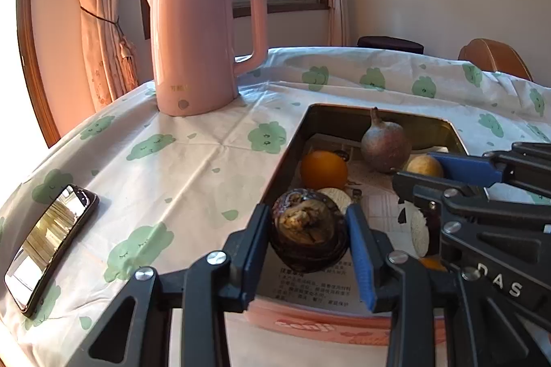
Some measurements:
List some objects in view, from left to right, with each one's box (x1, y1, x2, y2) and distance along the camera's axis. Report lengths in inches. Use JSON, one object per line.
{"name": "purple round fruit", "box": [269, 188, 349, 273], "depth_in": 3.9}
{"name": "orange fruit", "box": [300, 150, 348, 190], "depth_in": 7.4}
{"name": "black stool", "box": [357, 36, 424, 54], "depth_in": 75.0}
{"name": "purple round fruit", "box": [361, 108, 411, 173], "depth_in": 8.0}
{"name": "yellow fruit", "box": [406, 154, 444, 178], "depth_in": 5.4}
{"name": "brown chair", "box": [458, 38, 533, 82], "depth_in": 43.0}

